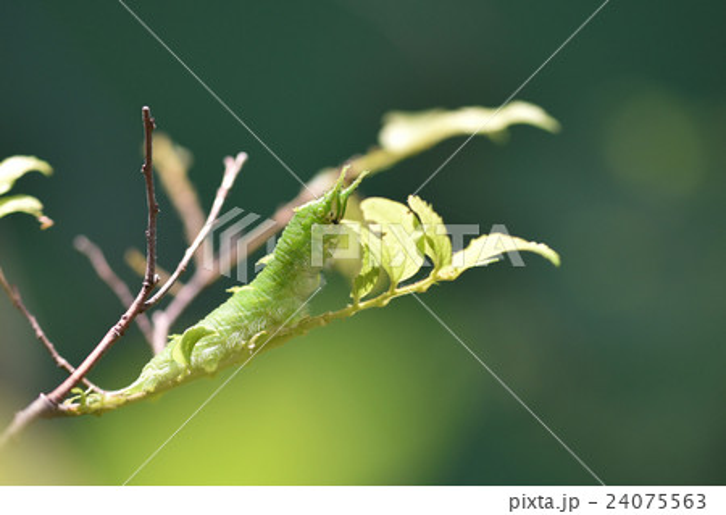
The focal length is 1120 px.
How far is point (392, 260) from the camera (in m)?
0.137
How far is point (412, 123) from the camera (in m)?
0.184
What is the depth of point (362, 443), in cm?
20.5
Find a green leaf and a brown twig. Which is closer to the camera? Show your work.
Green leaf: at (457, 125), depth ≈ 17.8 cm
Brown twig: at (147, 278), depth ≈ 12.7 cm
Comparison: 12.7 < 17.8
Closer: brown twig
